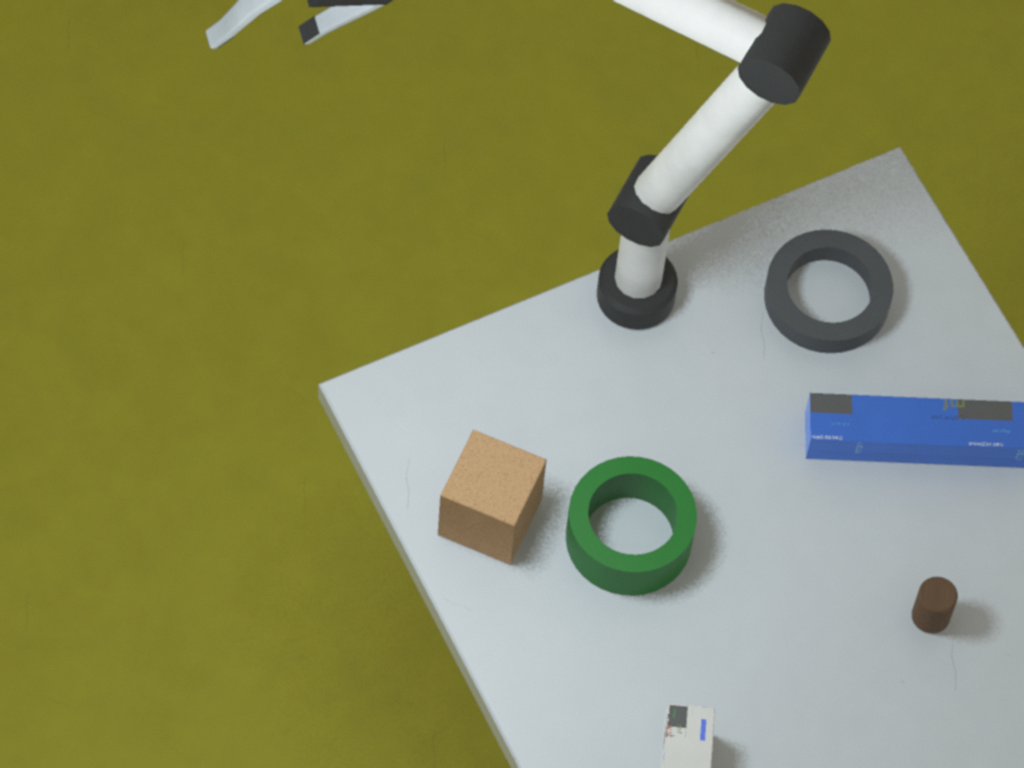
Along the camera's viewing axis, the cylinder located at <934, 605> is 3.2 meters out.
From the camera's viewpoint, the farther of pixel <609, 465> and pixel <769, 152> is pixel <769, 152>.
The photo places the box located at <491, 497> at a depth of 3.2 meters.
